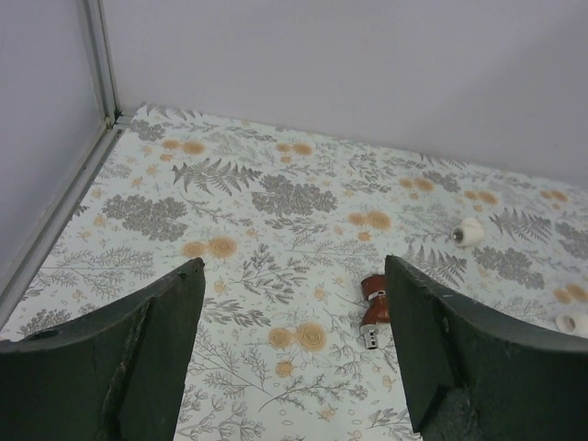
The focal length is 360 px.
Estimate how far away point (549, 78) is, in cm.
70.4
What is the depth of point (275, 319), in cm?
46.6
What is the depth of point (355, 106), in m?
0.745
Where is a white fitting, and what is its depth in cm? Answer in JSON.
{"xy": [469, 233], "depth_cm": 61.3}
